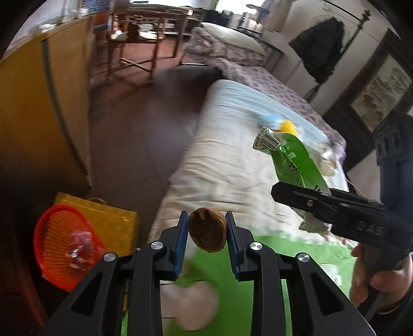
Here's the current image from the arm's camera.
dist the white paper cup at (328, 160) to the carton at (296, 165) - 29.5 centimeters
dist the brown walnut half-shell at (207, 230) to the spot at (280, 165) - 9.8 centimeters
dist the yellow bag at (108, 217) to the spot at (244, 56) - 165.7 centimeters
dist the spot at (278, 113) to the spot at (225, 121) - 21.7 centimeters
